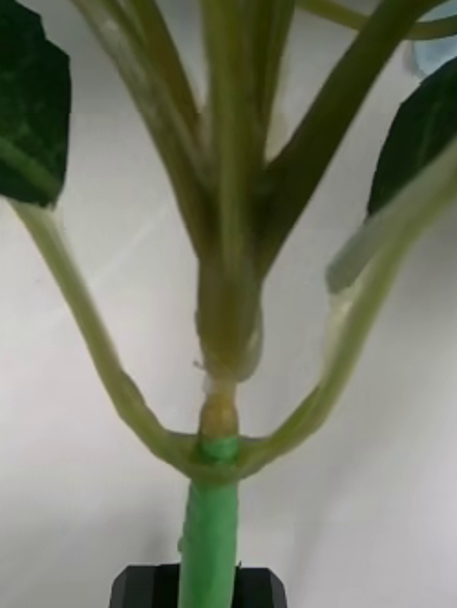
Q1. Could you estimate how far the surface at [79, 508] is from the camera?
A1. About 11.5 cm

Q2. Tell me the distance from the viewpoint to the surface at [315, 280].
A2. About 10.5 cm

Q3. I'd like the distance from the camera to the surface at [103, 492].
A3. About 11.5 cm

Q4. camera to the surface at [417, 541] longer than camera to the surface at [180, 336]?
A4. Yes

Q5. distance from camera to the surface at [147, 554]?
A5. About 12.0 cm

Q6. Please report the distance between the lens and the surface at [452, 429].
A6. About 12.0 cm

